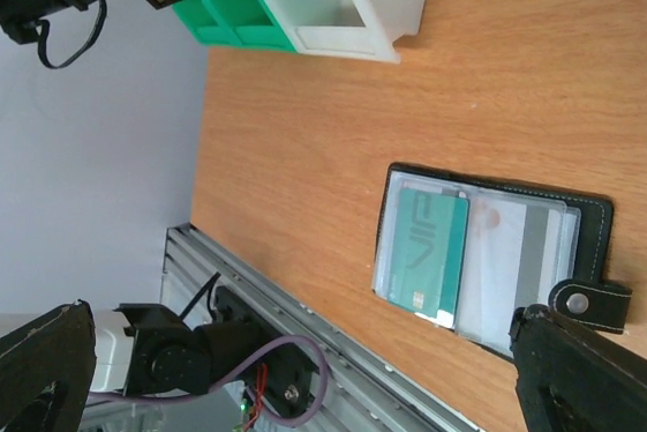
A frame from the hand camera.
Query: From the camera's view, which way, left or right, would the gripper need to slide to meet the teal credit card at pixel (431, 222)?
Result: Right.
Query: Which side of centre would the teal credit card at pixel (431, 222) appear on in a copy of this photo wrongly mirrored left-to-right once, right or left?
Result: Left.
